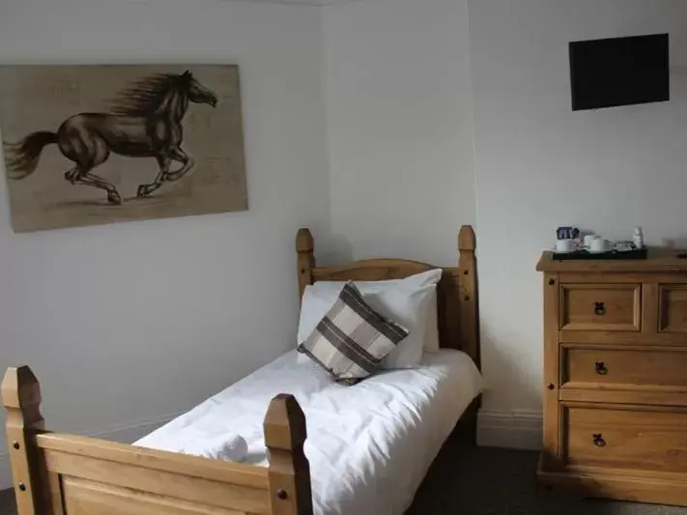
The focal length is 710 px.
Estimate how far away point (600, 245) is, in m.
3.066
